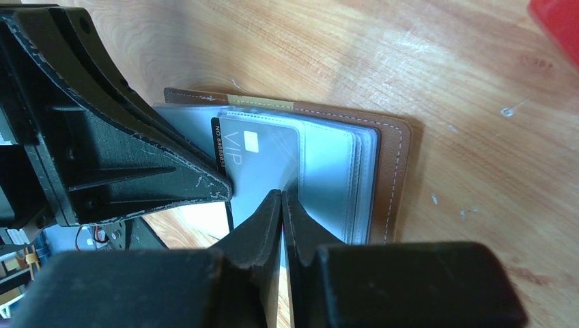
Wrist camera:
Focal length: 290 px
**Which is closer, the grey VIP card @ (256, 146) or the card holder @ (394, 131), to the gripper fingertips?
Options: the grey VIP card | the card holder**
the grey VIP card

